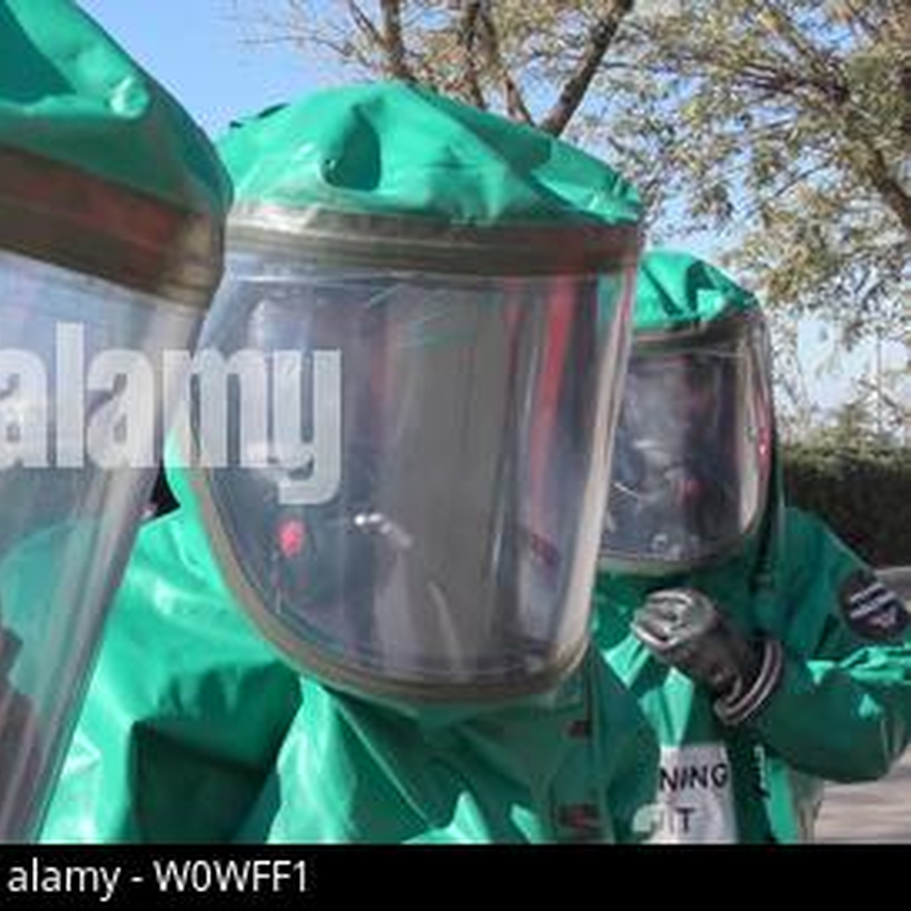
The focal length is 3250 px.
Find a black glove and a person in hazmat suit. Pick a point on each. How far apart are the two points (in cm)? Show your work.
Black glove: pixel (709, 652), depth ≈ 320.0 cm
Person in hazmat suit: pixel (378, 505), depth ≈ 246.4 cm
Difference in the image plane ≈ 40.6 cm
Depth difference = 320.0 − 246.4 = 73.6 cm
Straight-line distance = √(difference in the image plane² + depth difference²) = √(40.6² + 73.6²) = 84.1 cm
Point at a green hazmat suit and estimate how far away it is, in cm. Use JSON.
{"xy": [185, 572], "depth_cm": 263.5}
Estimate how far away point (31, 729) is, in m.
1.743
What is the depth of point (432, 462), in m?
2.471
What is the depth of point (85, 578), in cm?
177.1
